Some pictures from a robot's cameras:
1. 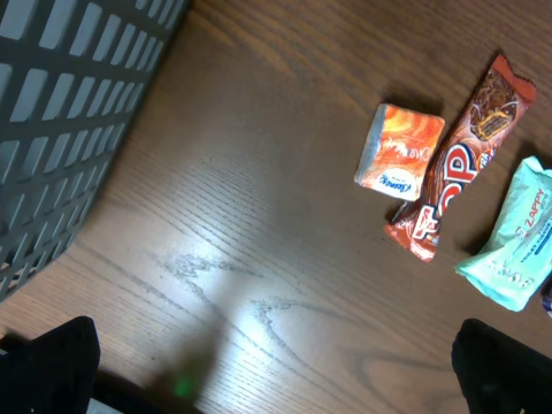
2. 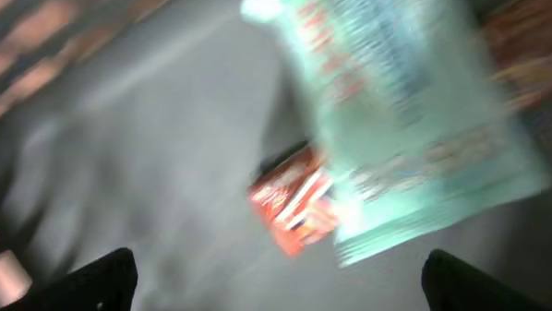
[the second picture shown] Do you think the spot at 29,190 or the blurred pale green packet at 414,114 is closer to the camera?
blurred pale green packet at 414,114

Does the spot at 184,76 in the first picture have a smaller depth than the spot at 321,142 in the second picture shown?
no

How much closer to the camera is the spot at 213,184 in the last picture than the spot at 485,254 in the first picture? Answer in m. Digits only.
0.15

